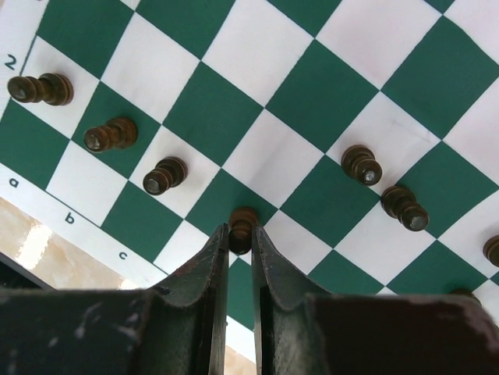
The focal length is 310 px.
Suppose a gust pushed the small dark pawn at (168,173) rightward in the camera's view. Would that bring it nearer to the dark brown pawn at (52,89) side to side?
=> no
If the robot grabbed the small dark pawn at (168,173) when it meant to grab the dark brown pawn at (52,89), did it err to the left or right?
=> right
